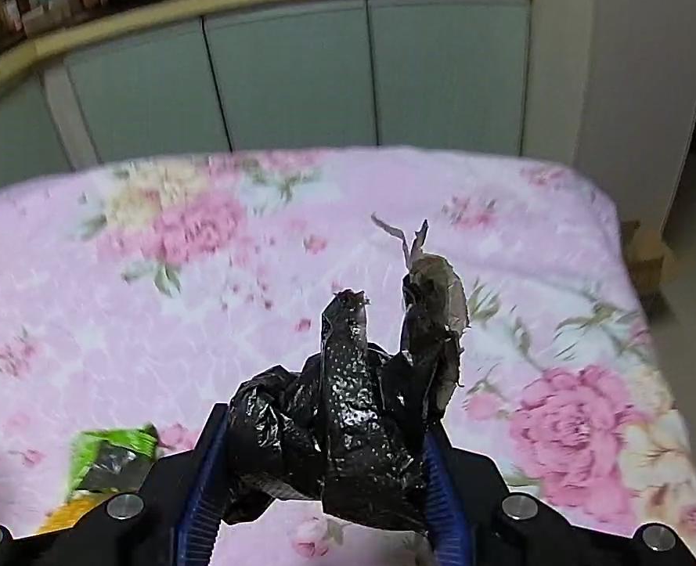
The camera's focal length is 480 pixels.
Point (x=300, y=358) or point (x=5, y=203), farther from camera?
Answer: Point (x=5, y=203)
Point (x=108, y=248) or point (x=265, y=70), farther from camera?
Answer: Point (x=265, y=70)
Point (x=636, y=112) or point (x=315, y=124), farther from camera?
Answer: Point (x=315, y=124)
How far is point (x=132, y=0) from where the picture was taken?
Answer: Around 101.9 centimetres
